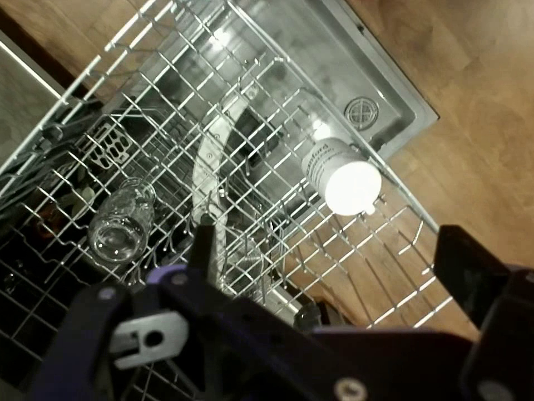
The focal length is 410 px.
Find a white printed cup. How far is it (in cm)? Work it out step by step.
Position in the image: (352, 186)
Opposite edges: (323, 199), (361, 158)
Size in the image = √((361 - 323)² + (199 - 158)²) = 56 px
Real size ≈ 7.3 cm
Distance from the camera = focal length × real size / size in the image = 410 × 7.3 / 56 = 53.4 cm
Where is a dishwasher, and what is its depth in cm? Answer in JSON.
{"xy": [339, 72], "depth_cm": 100.2}
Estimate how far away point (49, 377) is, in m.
0.08
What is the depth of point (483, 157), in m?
1.29
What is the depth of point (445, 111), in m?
1.24
